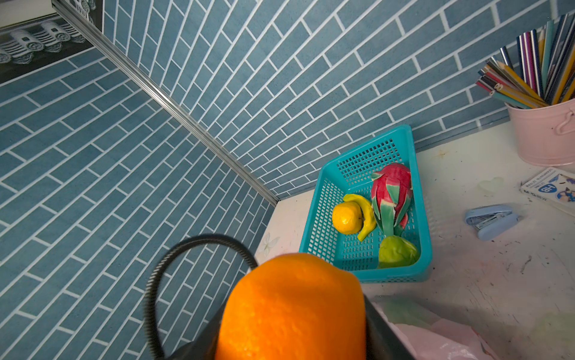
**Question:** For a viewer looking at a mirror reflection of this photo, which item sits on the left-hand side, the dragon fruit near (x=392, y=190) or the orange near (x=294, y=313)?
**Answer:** the dragon fruit

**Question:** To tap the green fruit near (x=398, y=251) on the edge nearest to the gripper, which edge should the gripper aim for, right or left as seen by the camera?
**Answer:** left

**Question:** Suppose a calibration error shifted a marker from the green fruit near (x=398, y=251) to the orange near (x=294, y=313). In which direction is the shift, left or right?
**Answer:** left

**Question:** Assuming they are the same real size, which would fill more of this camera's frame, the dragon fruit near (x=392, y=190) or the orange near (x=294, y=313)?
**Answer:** the orange

